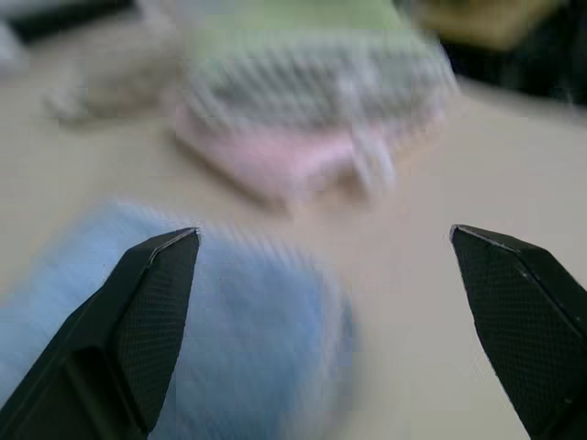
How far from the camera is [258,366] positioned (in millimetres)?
145

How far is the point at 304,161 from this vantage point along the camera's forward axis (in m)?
0.23

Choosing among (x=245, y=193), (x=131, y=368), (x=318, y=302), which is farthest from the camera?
(x=245, y=193)

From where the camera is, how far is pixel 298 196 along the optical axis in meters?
0.23

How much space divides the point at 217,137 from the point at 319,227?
0.277 feet

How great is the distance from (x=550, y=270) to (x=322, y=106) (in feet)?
0.59

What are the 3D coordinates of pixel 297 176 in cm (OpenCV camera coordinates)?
(0.6, -2.8, 23.3)

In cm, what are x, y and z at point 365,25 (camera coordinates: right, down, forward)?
(4.8, -12.3, 22.7)

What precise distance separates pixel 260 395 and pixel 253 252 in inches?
3.11

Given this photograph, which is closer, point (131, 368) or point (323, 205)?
point (131, 368)

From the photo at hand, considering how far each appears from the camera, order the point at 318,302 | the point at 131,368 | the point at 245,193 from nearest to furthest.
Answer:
the point at 131,368
the point at 318,302
the point at 245,193

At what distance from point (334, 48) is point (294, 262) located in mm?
129

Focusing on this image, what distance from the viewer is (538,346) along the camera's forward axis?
0.219 ft

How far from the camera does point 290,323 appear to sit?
0.520ft

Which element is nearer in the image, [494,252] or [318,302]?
[494,252]

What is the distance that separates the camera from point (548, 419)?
6.4 centimetres

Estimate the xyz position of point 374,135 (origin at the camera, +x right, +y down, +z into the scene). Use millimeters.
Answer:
(62, -60, 260)

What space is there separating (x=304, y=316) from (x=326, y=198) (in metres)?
0.09

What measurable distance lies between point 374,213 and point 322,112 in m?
0.07

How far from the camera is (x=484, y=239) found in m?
0.09

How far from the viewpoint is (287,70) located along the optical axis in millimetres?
214

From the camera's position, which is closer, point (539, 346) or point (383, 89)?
point (539, 346)

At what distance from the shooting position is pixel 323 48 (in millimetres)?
211
